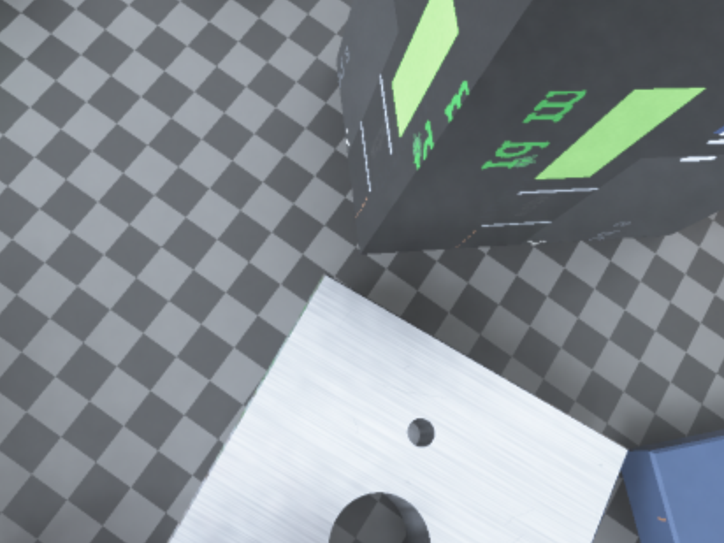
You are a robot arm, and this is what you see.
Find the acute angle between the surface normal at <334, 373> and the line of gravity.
approximately 0 deg
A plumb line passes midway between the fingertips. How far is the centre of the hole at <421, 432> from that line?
approximately 4.3 cm
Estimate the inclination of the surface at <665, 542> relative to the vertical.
approximately 1 deg
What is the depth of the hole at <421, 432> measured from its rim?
approximately 1.2 cm
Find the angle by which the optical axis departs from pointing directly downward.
approximately 19 deg
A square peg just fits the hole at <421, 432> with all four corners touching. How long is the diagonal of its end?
approximately 0.6 cm
